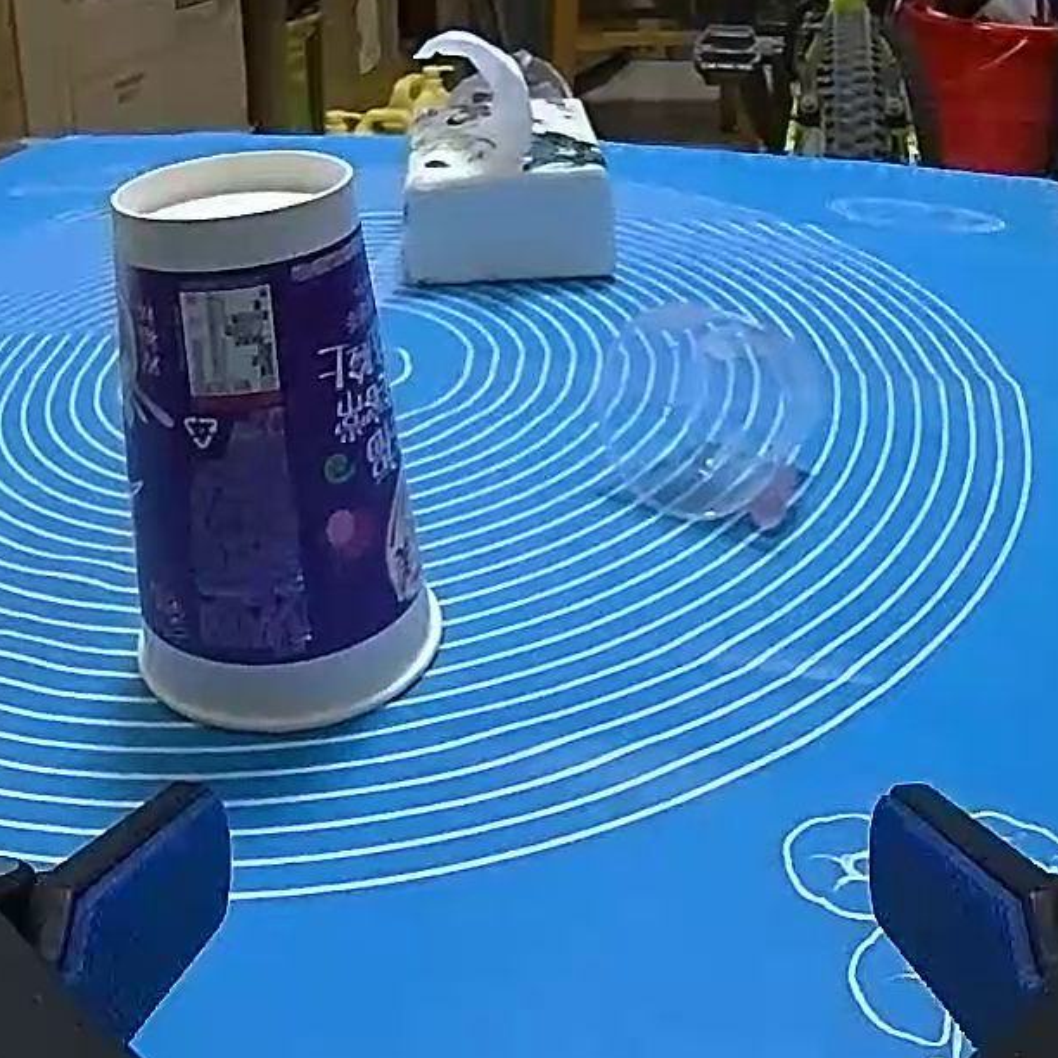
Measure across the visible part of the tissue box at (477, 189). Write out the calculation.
Actual size ≈ 8.7 cm
Opposite edges: (406, 193), (610, 184)
Size in pixels = √((610 - 406)² + (193 - 184)²) = 204 px
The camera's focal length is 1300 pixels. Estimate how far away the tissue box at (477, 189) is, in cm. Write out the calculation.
Distance = focal length · actual size / size in pixels = 1300 · 8.7 / 204 = 55.4 cm
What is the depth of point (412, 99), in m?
1.919
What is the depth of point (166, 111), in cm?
137.2
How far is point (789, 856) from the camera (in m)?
0.268
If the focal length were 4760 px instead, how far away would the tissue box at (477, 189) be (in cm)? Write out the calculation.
Distance = focal length · actual size / size in pixels = 4760 · 8.7 / 204 = 203.0 cm
